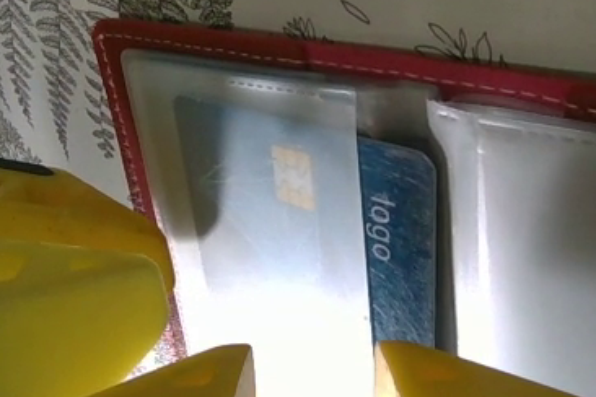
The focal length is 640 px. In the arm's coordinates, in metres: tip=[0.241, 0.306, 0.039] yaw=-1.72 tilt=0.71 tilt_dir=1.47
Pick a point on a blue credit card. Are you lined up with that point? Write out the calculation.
Blue credit card: at (398, 176)
Spot straight below the gripper: (398, 294)
Gap right in the image ≈ -0.001 m
Gap up in the image ≈ 0.023 m
Image right, in the arm's axes = (cos(yaw), sin(yaw)) = (cos(-1.72), sin(-1.72)) = (-0.149, -0.989)
Image up, in the arm's axes = (-sin(yaw), cos(yaw)) = (0.989, -0.149)
Move = gap right × image right + gap up × image up = -0.001 × (-0.149, -0.989) + 0.023 × (0.989, -0.149) = (0.023, -0.002) m
Goal = tip + move = (0.241, 0.306) + (0.023, -0.002) = (0.264, 0.304) m
Length of the move = √(0.023² + (-0.002)²) = 0.023 m
Lined up (within 0.02 m)? 0.023 ≥ 0.02, so no
